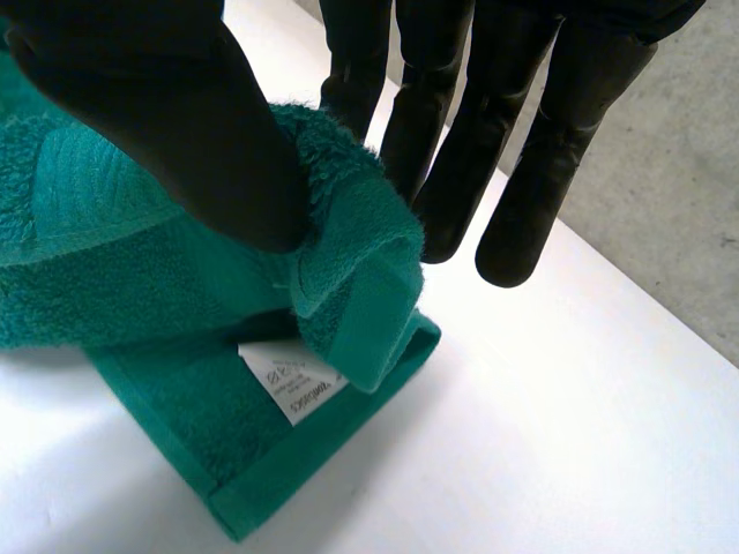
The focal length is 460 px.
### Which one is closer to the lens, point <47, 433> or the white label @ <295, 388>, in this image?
point <47, 433>

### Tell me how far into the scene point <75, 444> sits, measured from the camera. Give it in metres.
0.162

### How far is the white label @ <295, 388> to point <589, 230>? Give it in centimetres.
54.6

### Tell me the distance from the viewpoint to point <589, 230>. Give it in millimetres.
624

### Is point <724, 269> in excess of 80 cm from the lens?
no

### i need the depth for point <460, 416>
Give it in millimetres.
258

